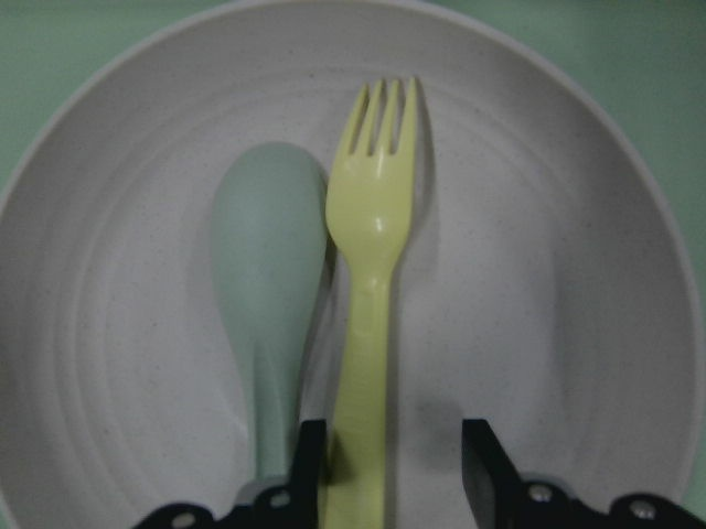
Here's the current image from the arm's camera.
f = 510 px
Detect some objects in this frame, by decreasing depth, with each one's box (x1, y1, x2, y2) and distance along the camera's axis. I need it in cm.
white plate: [0, 2, 704, 529], 15.4 cm
yellow plastic fork: [323, 78, 417, 529], 14.9 cm
green plastic spoon: [211, 143, 327, 479], 14.6 cm

